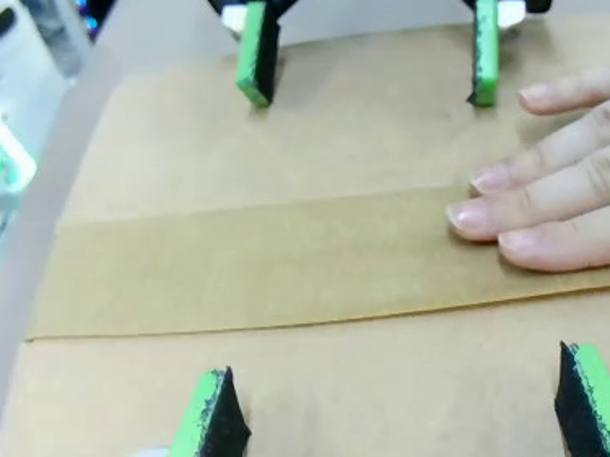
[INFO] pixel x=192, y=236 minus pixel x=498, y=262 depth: 3 cm
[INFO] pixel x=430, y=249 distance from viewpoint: 17 cm
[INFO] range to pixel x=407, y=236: 18 cm
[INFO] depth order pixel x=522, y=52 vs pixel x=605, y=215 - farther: pixel x=522, y=52
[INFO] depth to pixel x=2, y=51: 53 cm
